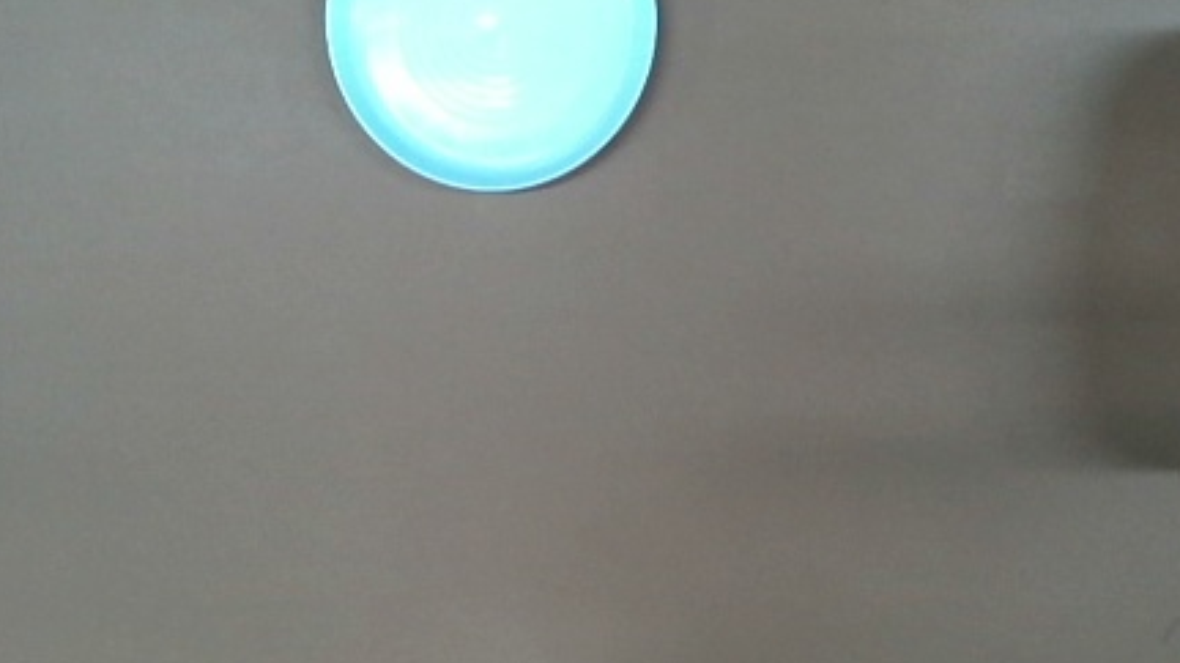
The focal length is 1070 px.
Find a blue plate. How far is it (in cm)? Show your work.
Pixel: (491, 17)
Opposite edges: (327, 20), (655, 20)
Span in the image = 655 - 327 = 328 px
Actual span ≈ 18.5 cm
Depth = focal length × actual span / span in the image = 1070 × 18.5 / 328 = 60.4 cm
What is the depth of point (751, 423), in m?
0.64
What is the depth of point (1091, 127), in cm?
60.7
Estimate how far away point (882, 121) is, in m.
0.61
